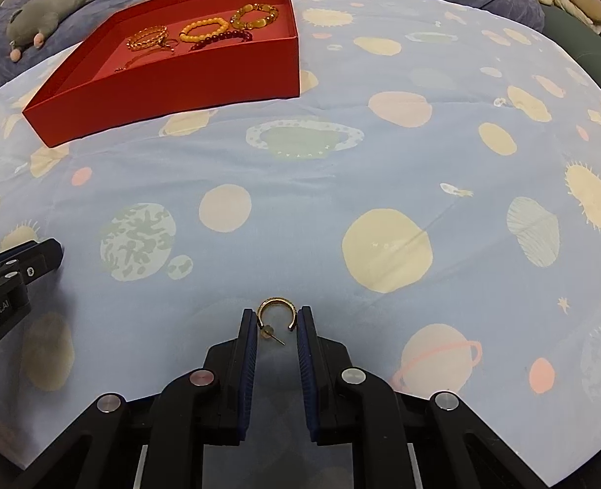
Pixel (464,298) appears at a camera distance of 0.133 m.
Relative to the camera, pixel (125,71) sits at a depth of 0.162 m.
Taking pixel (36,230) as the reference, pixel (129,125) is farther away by 0.041 m.
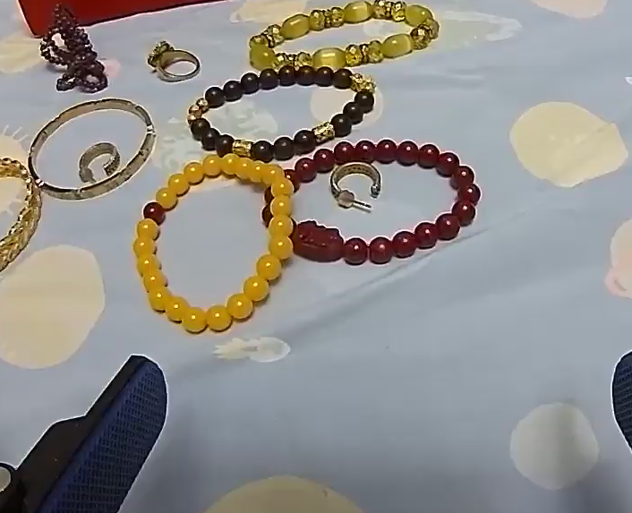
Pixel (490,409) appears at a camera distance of 0.141 m.
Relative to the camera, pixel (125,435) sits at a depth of 0.100 m.
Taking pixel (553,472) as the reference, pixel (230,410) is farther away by 0.022 m.
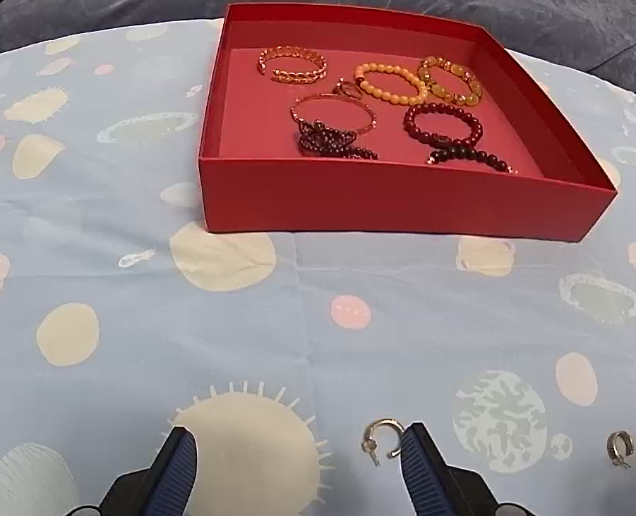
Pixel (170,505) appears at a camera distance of 0.087 m.
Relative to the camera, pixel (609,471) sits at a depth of 0.164 m.
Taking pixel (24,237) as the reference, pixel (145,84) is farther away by 0.111 m.
